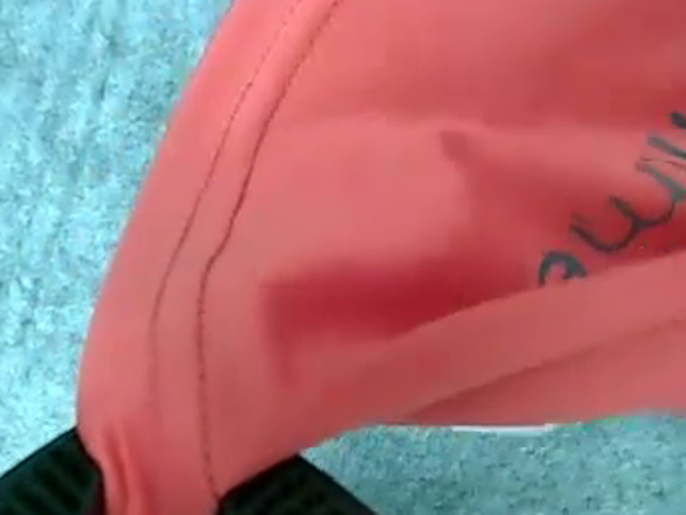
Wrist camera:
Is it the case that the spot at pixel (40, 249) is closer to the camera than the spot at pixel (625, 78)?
no

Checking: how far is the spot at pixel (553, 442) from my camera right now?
It's about 218 millimetres away.

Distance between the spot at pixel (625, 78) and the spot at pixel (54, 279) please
Approximately 115 millimetres.

